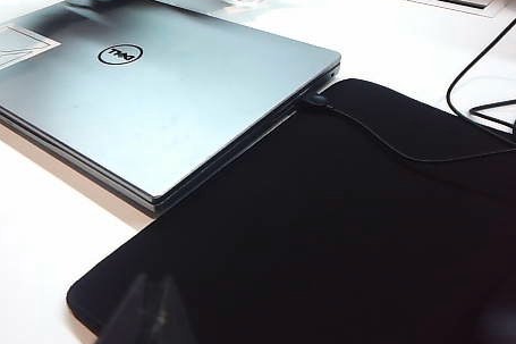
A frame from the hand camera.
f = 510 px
Laterally, the laptop near (144, 92) lies away from the gripper tips by 1.8 inches left.
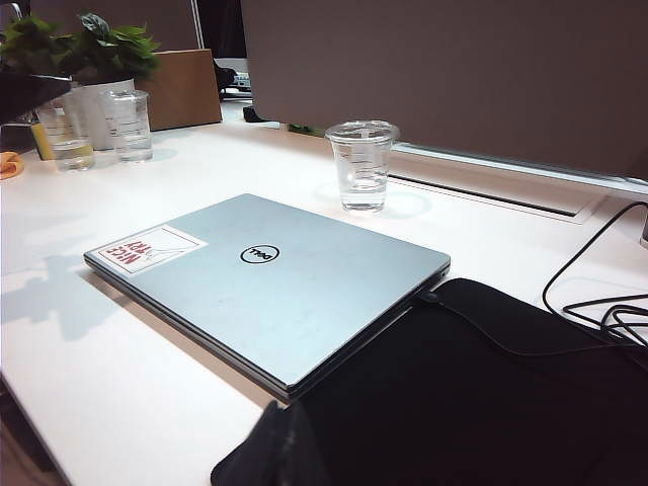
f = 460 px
Laterally, the laptop near (279, 288) lies away from the gripper tips by 1.7 inches left.
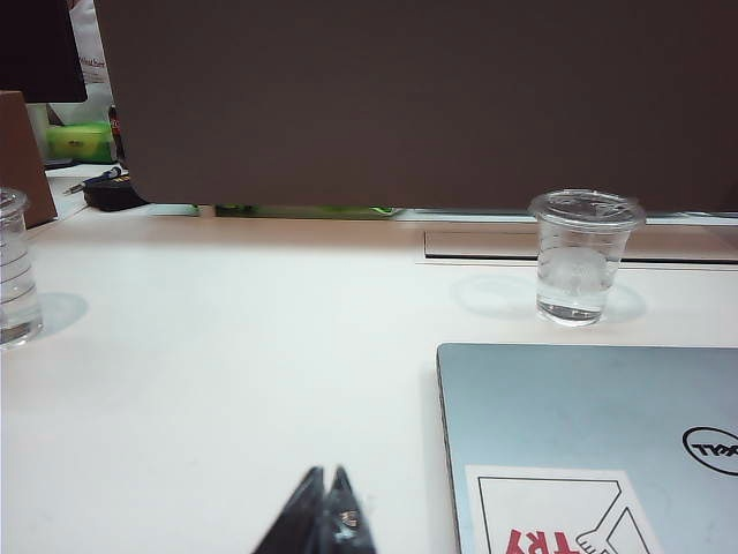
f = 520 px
Laterally, the cup near (585, 225) lies away from the gripper tips by 6.9 inches right.
